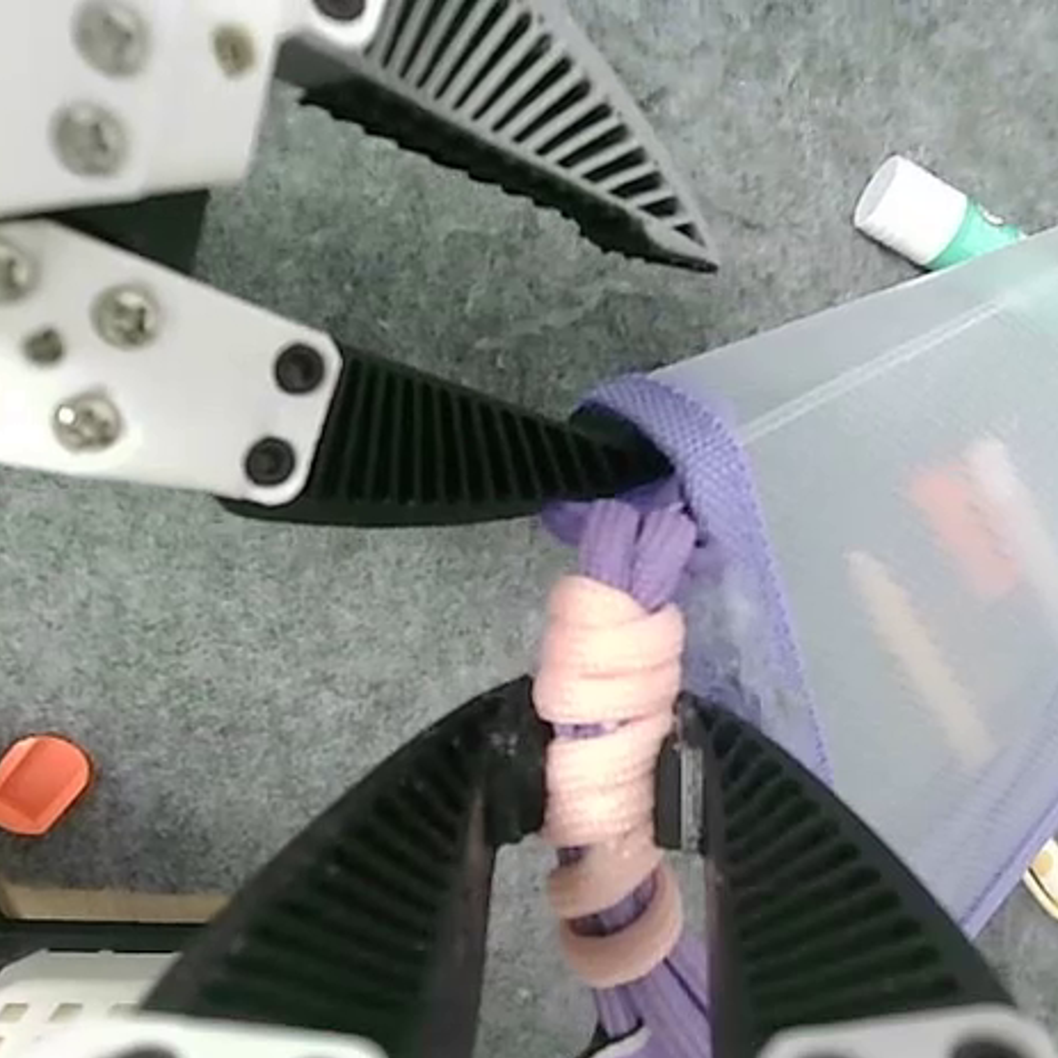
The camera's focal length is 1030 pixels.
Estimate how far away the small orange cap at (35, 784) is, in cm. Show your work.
Actual size ≈ 1.9 cm
Opposite edges: (3, 752), (64, 814)
Size in the image = √((64 - 3)² + (814 - 752)²) = 87 px
Distance from the camera = focal length · actual size / size in the image = 1030 · 1.9 / 87 = 22.5 cm
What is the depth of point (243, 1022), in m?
0.074
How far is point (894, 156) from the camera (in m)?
0.272
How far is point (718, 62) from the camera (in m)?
0.262
